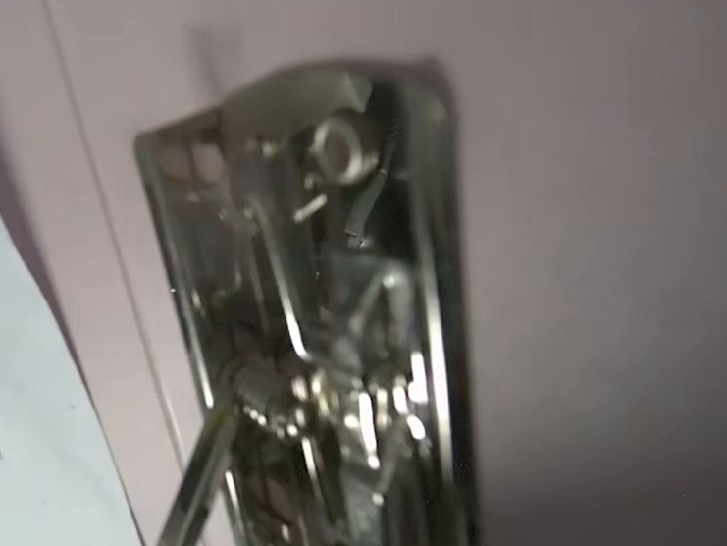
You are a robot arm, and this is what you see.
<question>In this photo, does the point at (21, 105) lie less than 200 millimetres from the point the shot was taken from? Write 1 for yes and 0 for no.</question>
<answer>1</answer>
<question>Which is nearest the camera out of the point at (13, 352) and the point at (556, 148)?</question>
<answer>point at (556, 148)</answer>
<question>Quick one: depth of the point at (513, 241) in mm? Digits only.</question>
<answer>57</answer>
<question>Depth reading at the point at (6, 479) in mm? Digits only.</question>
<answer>135</answer>
